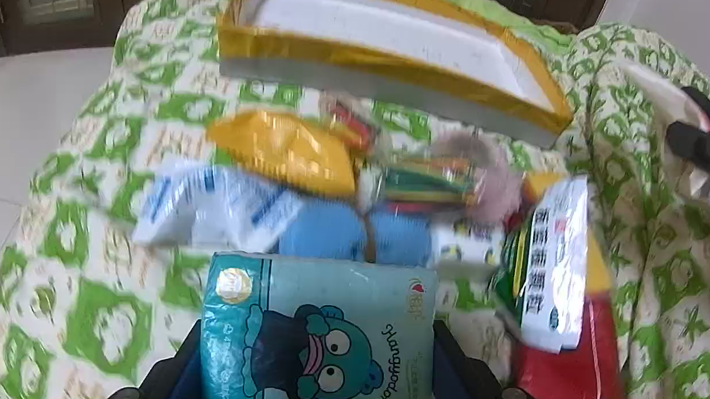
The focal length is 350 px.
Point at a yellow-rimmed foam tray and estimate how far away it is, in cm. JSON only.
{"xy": [365, 36], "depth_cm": 30.4}
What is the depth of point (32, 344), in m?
0.12
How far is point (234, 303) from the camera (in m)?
0.10
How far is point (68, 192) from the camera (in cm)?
15.9
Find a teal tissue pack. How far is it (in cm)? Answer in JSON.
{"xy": [307, 346], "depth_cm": 9.4}
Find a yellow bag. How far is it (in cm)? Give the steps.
Pixel: (281, 147)
Endpoints: (212, 123), (353, 170)
Size in pixels = √((353 − 212)² + (170 − 123)²) = 149 px
Physical size ≈ 6.4 cm
Distance from the camera = focal length × physical size / size in pixels = 350 × 6.4 / 149 = 15.0 cm
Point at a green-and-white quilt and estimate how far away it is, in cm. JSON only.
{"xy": [87, 310], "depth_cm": 13.3}
